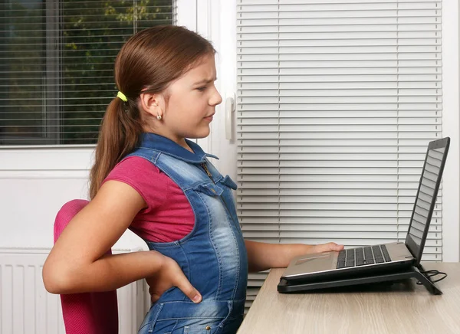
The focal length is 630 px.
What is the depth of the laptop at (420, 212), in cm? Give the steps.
Edge pixels: (284, 279), (449, 138)
Real size: about 42.9 cm
Size in the image = sqrt((449 - 284)^2 + (279 - 138)^2) = 217 px
Depth = focal length * real size / size in the image = 630 * 42.9 / 217 = 124.5 cm
